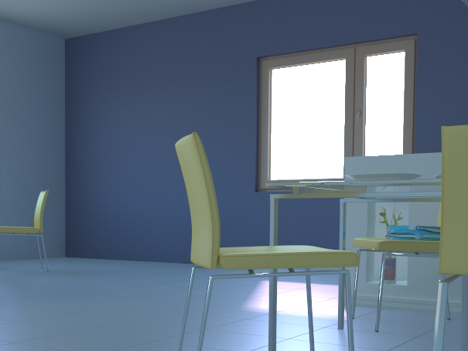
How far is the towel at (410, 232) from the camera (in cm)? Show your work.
Endpoints: (387, 232), (439, 232)
True size ≈ 22.4 cm
Size in the image = 439 - 387 = 52 px
Focal length ≈ 690 px
Depth = focal length * true size / size in the image = 690 * 22.4 / 52 = 297.2 cm
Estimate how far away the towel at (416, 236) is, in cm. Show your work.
Endpoints: (385, 235), (440, 237)
True size ≈ 23.8 cm
Size in the image = sqrt((440 - 385)^2 + (237 - 235)^2) = 55 px
Depth = focal length * true size / size in the image = 690 * 23.8 / 55 = 298.6 cm
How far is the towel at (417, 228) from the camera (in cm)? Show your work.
Endpoints: (388, 227), (440, 230)
True size ≈ 22.9 cm
Size in the image = sqrt((440 - 388)^2 + (230 - 227)^2) = 52 px
Depth = focal length * true size / size in the image = 690 * 22.9 / 52 = 303.9 cm
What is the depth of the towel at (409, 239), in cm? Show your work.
Endpoints: (386, 238), (440, 239)
True size ≈ 23.7 cm
Size in the image = sqrt((440 - 386)^2 + (239 - 238)^2) = 54 px
Depth = focal length * true size / size in the image = 690 * 23.7 / 54 = 302.8 cm
